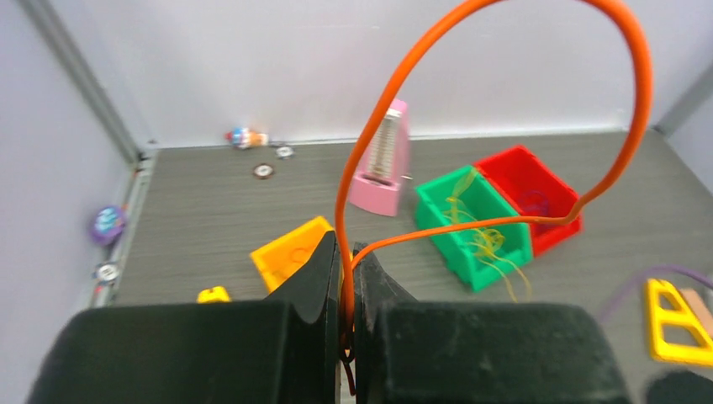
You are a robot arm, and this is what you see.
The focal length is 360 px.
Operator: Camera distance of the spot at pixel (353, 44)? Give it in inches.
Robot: Around 24.3in.
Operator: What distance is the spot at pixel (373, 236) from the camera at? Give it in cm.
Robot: Around 62.8cm.
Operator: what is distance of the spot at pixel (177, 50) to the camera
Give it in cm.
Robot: Around 59.3cm.
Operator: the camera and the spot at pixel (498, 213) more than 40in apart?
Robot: No.
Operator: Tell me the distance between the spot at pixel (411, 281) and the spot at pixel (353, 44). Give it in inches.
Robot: Around 16.1in.
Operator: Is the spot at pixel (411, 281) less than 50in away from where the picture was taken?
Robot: Yes.
